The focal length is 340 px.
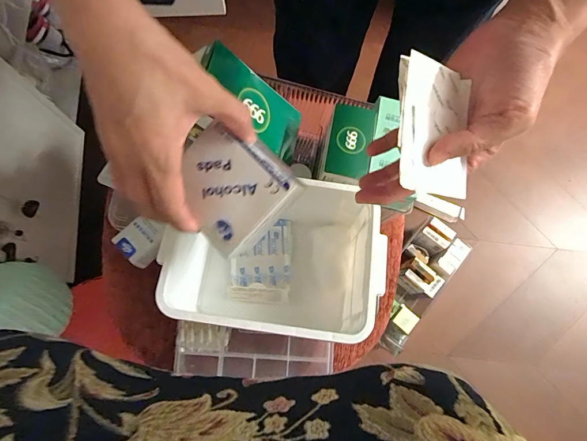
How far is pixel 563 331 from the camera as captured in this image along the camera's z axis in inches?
38.56

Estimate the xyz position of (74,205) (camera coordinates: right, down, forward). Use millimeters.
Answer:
(-545, -38, 834)

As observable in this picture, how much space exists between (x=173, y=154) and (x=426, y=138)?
17.3 cm

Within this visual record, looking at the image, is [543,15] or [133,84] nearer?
[133,84]

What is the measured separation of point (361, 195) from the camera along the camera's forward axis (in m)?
0.287

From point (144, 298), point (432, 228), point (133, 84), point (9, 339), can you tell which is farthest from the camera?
point (432, 228)

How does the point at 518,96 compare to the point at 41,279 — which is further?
the point at 41,279

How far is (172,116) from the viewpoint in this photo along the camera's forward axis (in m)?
0.211

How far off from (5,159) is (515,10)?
0.808 meters

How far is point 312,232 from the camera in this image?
47.1cm

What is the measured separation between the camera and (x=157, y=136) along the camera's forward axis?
0.209 metres

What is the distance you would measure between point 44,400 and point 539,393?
116.7 centimetres

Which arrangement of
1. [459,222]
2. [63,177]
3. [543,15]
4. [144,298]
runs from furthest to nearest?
[459,222] > [63,177] > [144,298] > [543,15]

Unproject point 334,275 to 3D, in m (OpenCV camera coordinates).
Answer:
(0.055, 0.075, 0.456)

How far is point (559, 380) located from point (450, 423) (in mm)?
1058

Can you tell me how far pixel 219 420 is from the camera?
242mm

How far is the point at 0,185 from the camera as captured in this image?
0.613 metres

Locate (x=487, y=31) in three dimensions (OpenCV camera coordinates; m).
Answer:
(0.143, -0.139, 0.248)

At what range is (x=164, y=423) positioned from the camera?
0.767 ft

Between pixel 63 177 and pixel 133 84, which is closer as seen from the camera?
pixel 133 84

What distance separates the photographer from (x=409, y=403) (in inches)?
9.48

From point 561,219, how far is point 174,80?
1.375 meters

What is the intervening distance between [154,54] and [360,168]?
9.96 inches
